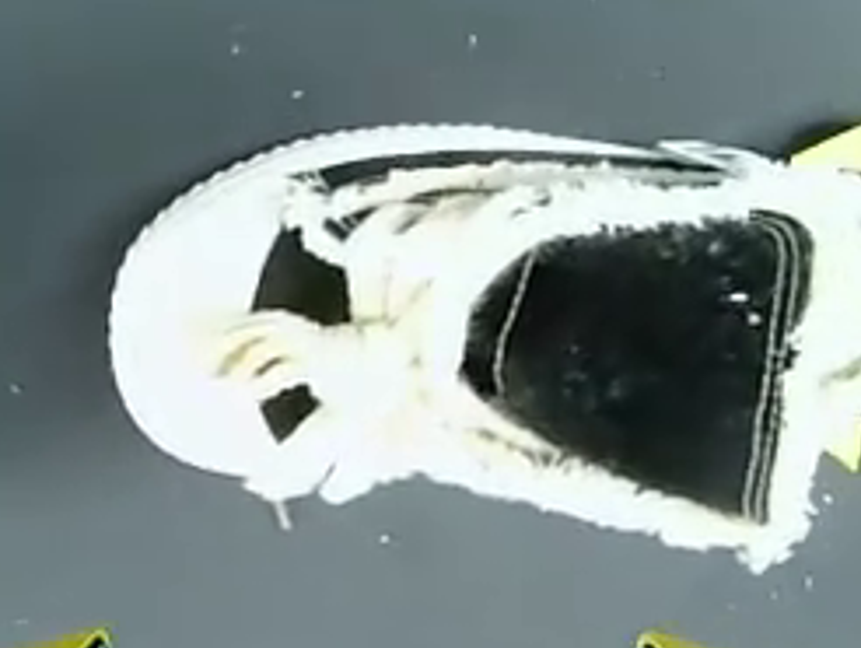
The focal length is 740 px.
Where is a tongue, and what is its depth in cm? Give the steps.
Location: (631, 348)
Endpoints: (609, 468), (652, 233)
Size in the image = √((652 − 609)² + (468 − 233)²) = 239 px
Actual size ≈ 4.7 cm
Distance from the camera = focal length × actual size ÷ size in the image = 740 × 4.7 ÷ 239 = 14.6 cm
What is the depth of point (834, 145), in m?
0.20
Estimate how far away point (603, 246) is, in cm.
14.0
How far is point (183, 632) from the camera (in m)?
0.26
